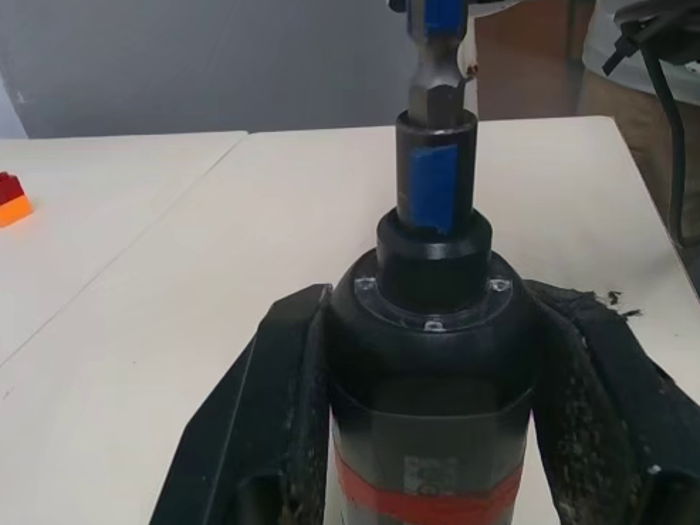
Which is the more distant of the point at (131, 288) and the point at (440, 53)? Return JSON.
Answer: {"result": "point at (131, 288)"}
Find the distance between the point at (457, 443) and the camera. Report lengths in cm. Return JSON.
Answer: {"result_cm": 7.8}
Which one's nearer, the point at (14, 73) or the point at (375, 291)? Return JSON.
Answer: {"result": "point at (375, 291)"}
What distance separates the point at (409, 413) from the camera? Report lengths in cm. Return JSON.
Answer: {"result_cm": 7.7}
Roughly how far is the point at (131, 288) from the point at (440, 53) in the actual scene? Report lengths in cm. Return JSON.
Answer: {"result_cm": 35.8}
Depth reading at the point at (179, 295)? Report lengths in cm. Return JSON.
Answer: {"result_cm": 37.0}
